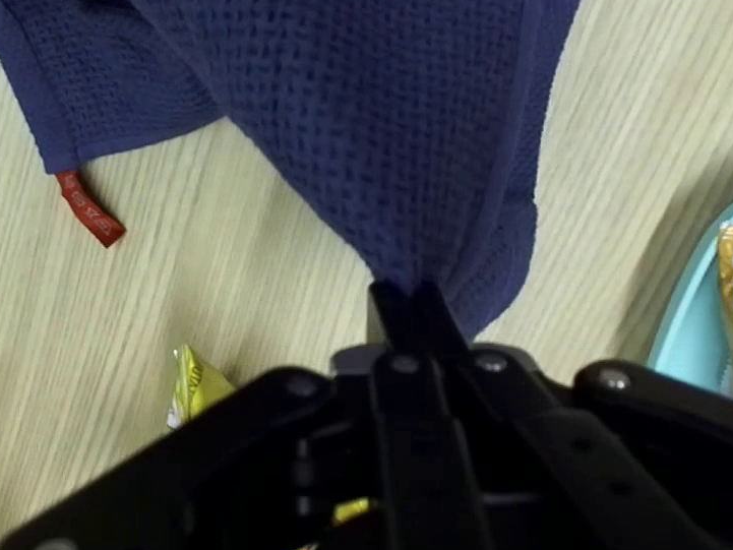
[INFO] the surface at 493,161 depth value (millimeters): 177
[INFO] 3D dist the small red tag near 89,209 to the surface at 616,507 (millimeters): 291
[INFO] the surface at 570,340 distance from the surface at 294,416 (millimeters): 277
